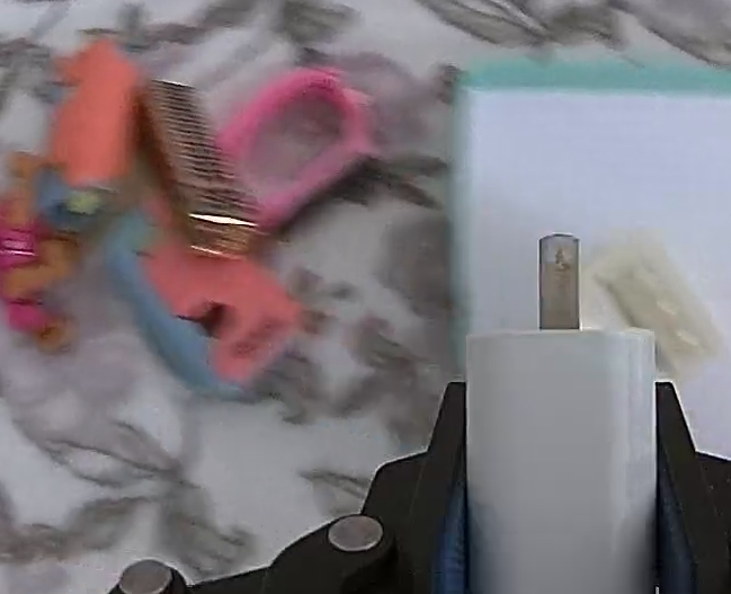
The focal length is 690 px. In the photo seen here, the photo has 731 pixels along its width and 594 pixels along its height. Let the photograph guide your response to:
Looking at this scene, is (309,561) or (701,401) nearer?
(309,561)

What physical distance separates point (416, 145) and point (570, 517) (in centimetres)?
18.3

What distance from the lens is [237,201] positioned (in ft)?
0.699

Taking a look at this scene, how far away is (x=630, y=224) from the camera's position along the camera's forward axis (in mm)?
235

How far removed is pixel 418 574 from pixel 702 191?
213mm

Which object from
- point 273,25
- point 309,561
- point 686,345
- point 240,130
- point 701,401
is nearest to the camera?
point 309,561

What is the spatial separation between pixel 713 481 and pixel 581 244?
0.518ft

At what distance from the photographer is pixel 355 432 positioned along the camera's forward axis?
0.727 ft

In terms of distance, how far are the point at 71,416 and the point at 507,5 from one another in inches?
9.23

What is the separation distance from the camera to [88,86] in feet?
0.764

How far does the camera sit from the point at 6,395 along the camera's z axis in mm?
229

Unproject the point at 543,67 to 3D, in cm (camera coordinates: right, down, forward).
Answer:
(5.9, -7.9, 22.3)

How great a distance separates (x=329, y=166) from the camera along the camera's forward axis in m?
0.230

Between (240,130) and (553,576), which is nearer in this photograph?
(553,576)

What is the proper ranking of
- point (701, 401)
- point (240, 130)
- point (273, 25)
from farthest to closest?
point (273, 25), point (240, 130), point (701, 401)

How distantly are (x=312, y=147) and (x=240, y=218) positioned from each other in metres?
0.055

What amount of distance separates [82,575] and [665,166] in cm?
25.9

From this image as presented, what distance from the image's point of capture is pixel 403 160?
248 mm

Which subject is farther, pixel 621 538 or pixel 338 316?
pixel 338 316

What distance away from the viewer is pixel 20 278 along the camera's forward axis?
0.715 ft

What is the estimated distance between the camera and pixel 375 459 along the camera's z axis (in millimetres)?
219

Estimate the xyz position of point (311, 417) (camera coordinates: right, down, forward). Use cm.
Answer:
(-1.9, 3.9, 22.4)

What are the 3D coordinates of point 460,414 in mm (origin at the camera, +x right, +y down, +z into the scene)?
(15, 19, 109)
